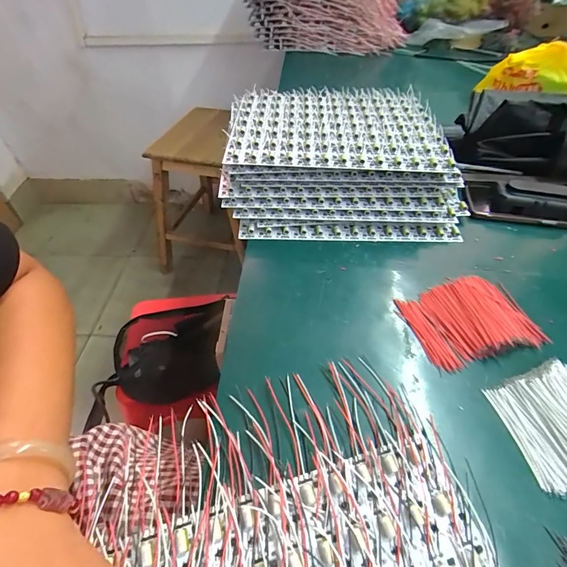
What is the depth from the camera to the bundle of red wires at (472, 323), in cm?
37.5
